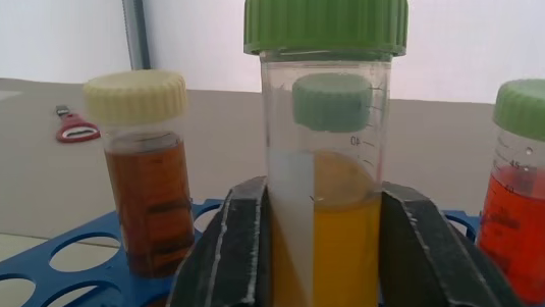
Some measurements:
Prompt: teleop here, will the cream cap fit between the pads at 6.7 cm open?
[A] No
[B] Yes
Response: B

